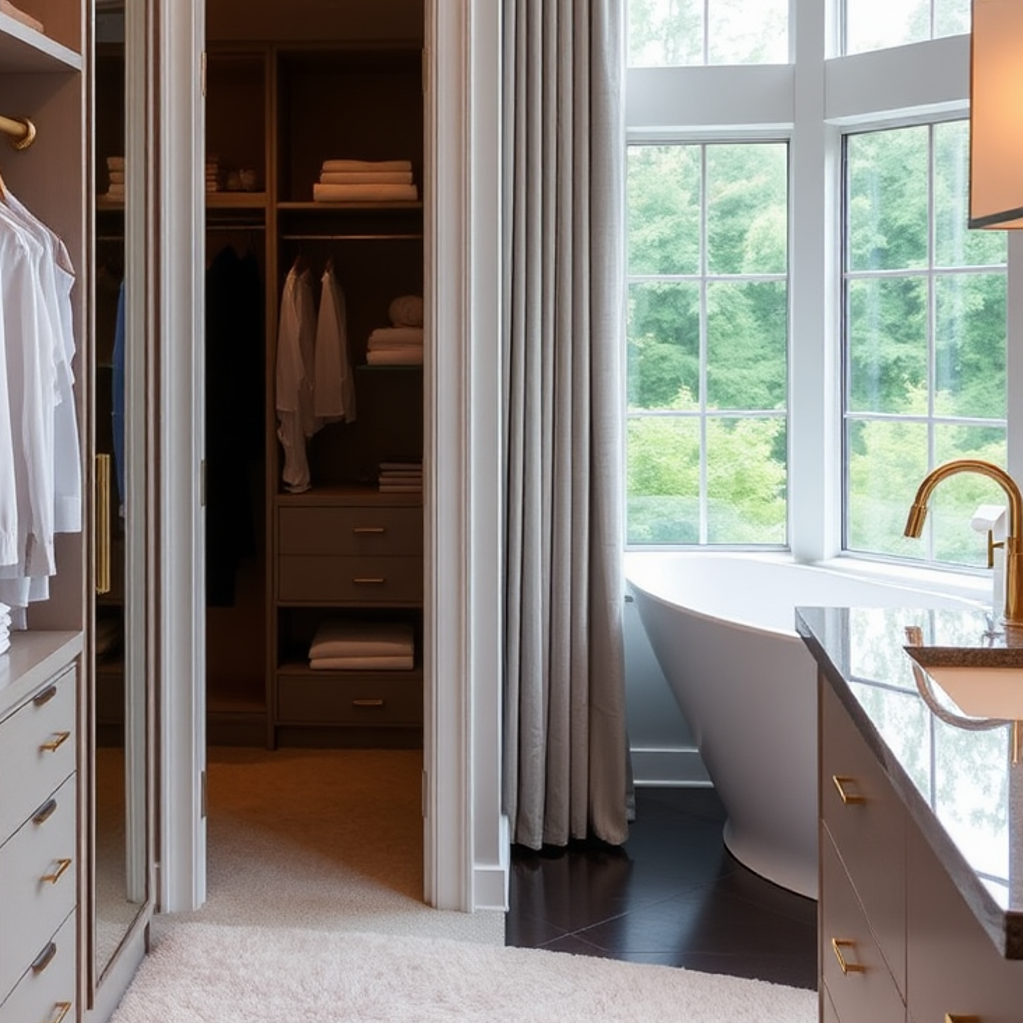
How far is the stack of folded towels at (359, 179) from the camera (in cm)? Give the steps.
Endpoints: (313, 185), (416, 186)
Actual size ≈ 34.1 cm
Size in the image = sqrt((416 - 313)^2 + (186 - 185)^2) = 103 px
Focal length ≈ 1510 px
Depth = focal length * actual size / size in the image = 1510 * 34.1 / 103 = 499.9 cm
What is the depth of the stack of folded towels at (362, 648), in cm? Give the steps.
Endpoints: (309, 647), (415, 646)
Actual size ≈ 34.5 cm
Size in the image = sqrt((415 - 309)^2 + (647 - 646)^2) = 106 px
Depth = focal length * actual size / size in the image = 1510 * 34.5 / 106 = 491.5 cm
